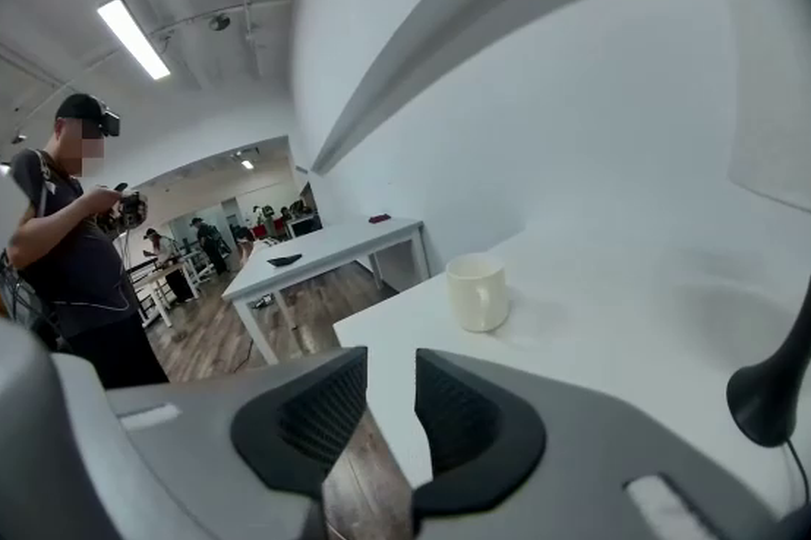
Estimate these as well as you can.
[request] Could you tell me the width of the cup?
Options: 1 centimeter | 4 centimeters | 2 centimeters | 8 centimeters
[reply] 8 centimeters
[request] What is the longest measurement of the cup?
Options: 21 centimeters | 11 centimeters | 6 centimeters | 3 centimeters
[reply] 11 centimeters
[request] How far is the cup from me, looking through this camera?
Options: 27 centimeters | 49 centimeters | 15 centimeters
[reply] 27 centimeters
